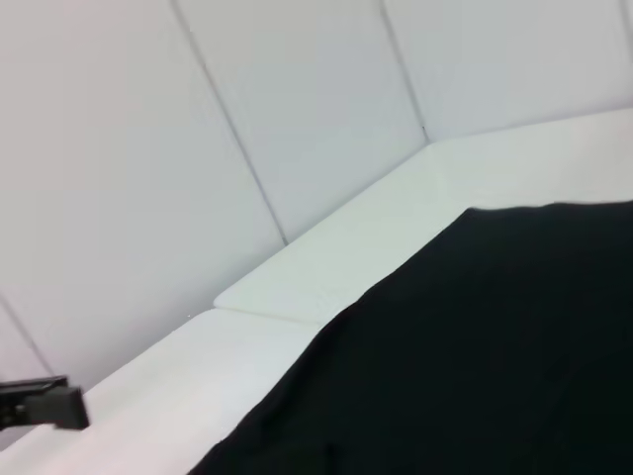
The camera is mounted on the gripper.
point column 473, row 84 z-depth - 1064 millimeters.
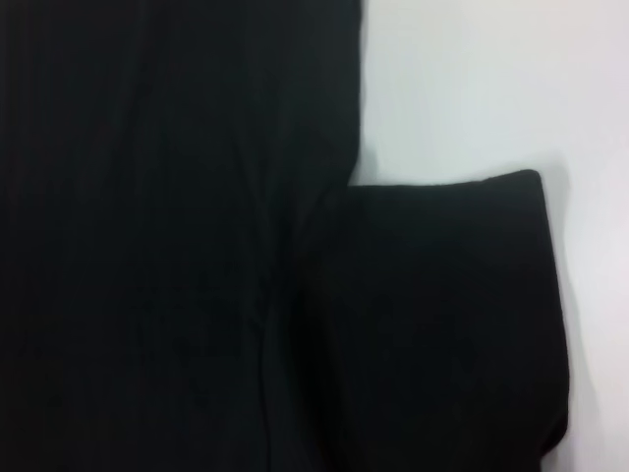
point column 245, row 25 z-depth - 296 millimeters.
